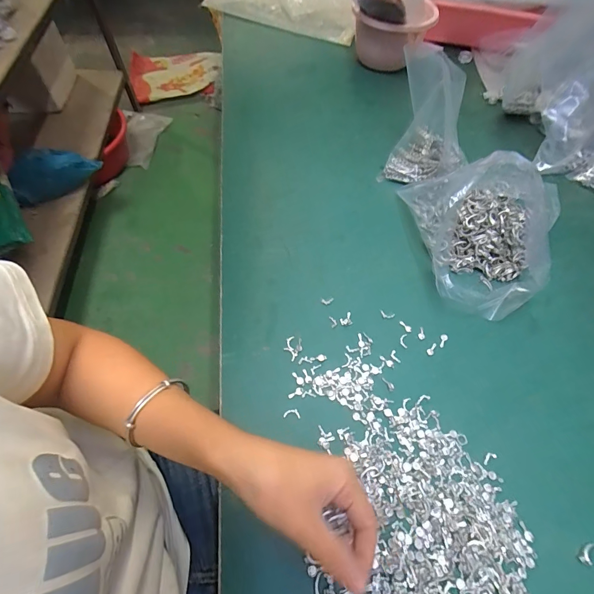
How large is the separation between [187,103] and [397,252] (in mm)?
1602

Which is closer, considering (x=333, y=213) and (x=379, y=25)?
(x=333, y=213)

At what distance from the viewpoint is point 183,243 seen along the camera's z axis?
1.329 m

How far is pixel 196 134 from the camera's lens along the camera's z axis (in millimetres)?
1564

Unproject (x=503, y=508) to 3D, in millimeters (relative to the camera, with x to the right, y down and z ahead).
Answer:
(178, 182, 302)

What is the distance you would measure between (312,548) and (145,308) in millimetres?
1148

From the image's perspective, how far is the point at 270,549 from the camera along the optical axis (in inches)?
11.08

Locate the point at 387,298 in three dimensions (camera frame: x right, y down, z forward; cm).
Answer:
(10.5, 0.2, 40.8)

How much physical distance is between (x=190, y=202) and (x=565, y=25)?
4.007 ft

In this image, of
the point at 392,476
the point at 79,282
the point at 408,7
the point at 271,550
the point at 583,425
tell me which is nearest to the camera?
the point at 271,550

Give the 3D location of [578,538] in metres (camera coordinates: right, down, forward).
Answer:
(0.235, 0.202, 0.294)

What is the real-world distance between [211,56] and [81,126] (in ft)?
2.292

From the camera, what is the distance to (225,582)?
271 millimetres

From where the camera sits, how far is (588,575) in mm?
281

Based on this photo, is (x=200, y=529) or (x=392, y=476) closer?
(x=392, y=476)

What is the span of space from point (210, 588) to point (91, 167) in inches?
44.83

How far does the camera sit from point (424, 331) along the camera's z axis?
38.8cm

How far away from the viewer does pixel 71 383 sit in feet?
0.971

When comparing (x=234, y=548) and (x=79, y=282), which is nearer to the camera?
(x=234, y=548)

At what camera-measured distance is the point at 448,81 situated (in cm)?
40.2

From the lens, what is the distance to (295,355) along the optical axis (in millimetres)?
367

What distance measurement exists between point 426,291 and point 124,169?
1.502 meters

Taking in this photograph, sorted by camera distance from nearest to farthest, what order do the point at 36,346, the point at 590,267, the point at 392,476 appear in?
the point at 36,346 → the point at 392,476 → the point at 590,267
